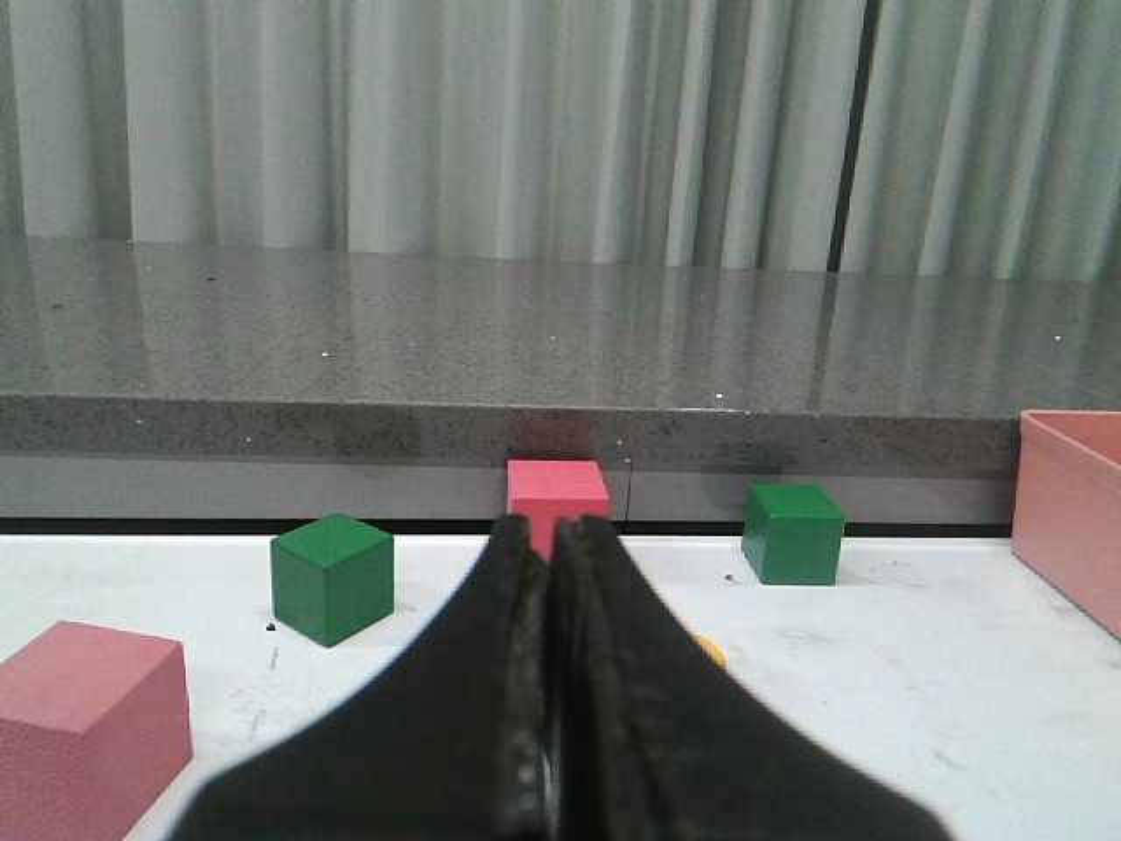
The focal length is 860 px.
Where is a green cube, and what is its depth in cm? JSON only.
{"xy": [333, 565], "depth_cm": 45.2}
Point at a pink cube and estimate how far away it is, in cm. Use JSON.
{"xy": [95, 726], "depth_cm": 31.5}
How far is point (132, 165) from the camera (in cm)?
108.7
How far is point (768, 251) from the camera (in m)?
1.243
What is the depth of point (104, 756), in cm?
32.1
